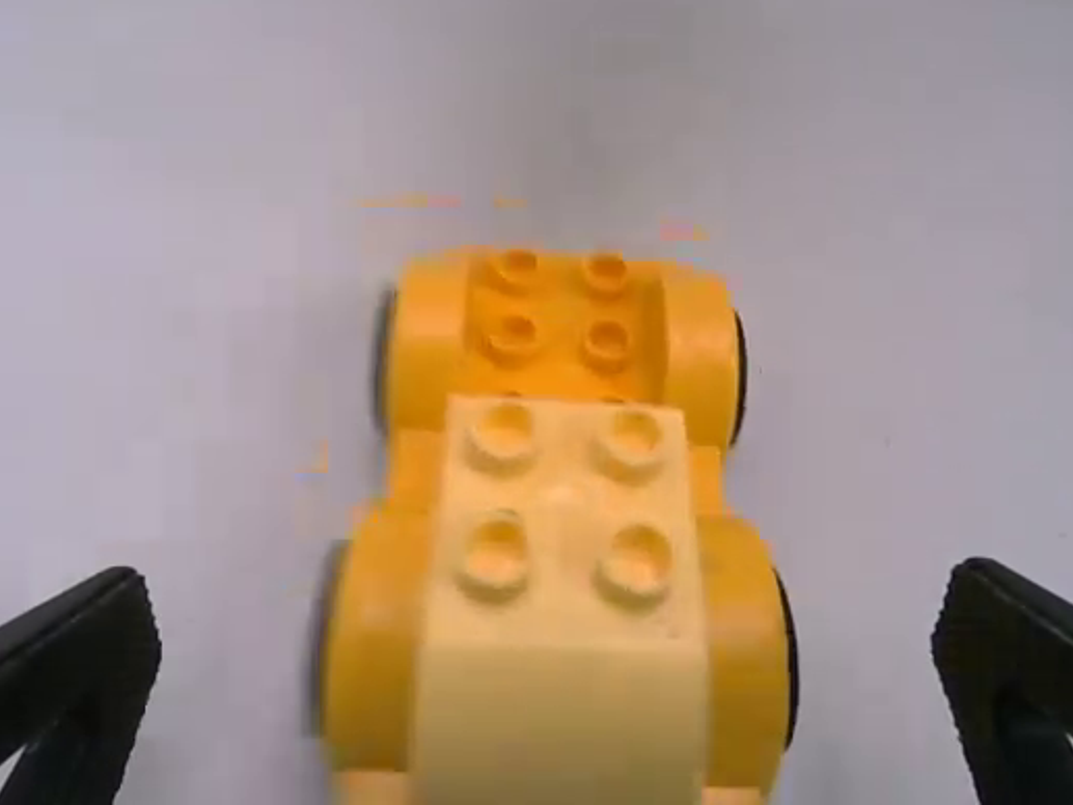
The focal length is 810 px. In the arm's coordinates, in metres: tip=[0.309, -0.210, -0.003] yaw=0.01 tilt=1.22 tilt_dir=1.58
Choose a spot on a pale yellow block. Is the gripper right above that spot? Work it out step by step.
Pale yellow block: pixel (565, 700)
Spot straight below the gripper: (549, 608)
Gap right in the picture ≈ 0.002 m
Gap up in the picture ≈ -0.009 m
Picture right, in the arm's axes = (cos(yaw), sin(yaw)) = (cos(0.01), sin(0.01)) = (1.000, 0.010)
Picture up, in the arm's axes = (-sin(yaw), cos(yaw)) = (-0.010, 1.000)
Move = gap right × picture right + gap up × picture up = 0.002 × (1.000, 0.010) + (-0.009) × (-0.010, 1.000) = (0.002, -0.009) m
New position = tip + move = (0.309, -0.210) + (0.002, -0.009) = (0.311, -0.219) m
Distance to move = √(0.002² + (-0.009)²) = 0.009 m
Lined up (within 0.02 m)? 0.009 < 0.02, so yes
